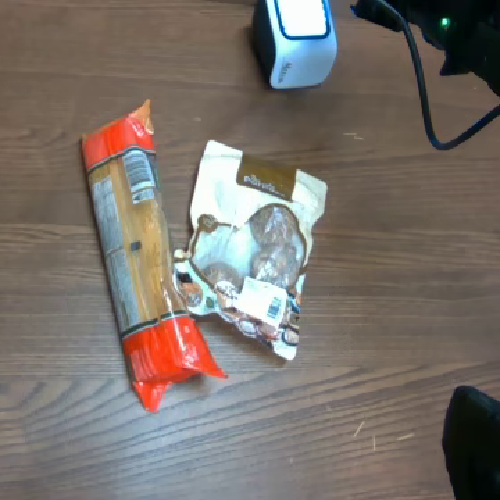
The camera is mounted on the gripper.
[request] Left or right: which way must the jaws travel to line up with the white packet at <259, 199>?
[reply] To center on the white packet at <259, 199>, the arm must translate right.
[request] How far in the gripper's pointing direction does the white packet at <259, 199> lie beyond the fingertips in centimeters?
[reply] Measured along the approach axis, the fingertips are short of the white packet at <259, 199> by 40.6 cm.
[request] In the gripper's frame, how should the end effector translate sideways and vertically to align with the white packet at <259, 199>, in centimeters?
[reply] In the end effector's frame, pointing the fingers straight at the white packet at <259, 199> calls for a shift of 6.5 cm to the right and 9.8 cm down.
